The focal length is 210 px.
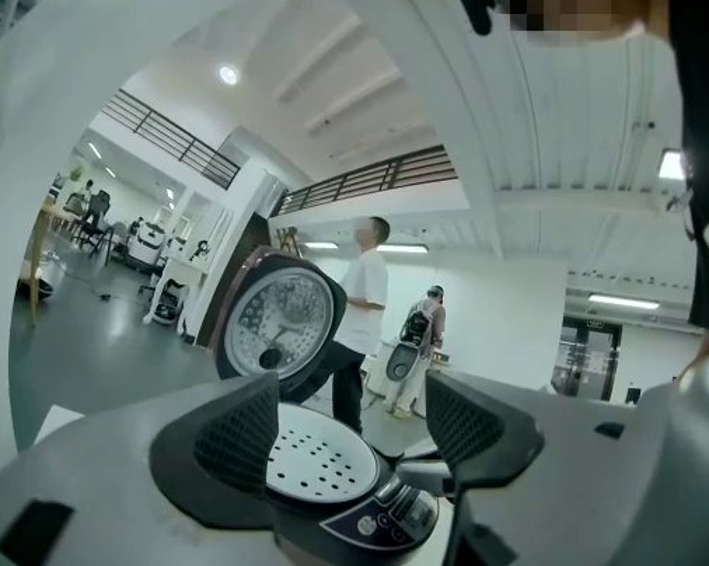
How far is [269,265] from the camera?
1.018 ft

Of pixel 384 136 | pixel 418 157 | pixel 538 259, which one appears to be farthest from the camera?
pixel 384 136

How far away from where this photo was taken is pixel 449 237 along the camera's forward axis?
10.521ft

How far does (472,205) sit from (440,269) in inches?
62.02

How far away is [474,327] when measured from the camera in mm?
2750

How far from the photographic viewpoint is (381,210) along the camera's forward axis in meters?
2.90

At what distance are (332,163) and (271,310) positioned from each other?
8.35m

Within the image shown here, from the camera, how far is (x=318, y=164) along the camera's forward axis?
693.6 cm

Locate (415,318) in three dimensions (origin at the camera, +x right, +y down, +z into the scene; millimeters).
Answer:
(724, 429, 2448)

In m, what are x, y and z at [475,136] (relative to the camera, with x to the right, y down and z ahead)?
(0.997, -1.192, 1.364)

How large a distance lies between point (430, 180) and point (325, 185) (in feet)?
9.20

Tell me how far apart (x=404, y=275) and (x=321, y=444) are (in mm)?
3657

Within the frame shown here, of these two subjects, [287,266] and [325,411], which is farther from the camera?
[325,411]

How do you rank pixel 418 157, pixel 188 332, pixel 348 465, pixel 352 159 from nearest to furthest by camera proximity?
pixel 348 465
pixel 188 332
pixel 418 157
pixel 352 159

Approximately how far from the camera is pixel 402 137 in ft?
17.12

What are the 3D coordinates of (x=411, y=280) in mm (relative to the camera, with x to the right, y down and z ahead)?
(1013, -34, 3693)

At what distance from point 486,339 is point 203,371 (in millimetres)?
3269

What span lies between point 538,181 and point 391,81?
4675 millimetres

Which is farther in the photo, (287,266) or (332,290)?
(332,290)

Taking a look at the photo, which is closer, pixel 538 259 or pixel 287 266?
pixel 287 266

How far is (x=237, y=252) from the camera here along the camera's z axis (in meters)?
2.08

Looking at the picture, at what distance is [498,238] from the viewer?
228.6 cm

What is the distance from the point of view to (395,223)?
3180 millimetres
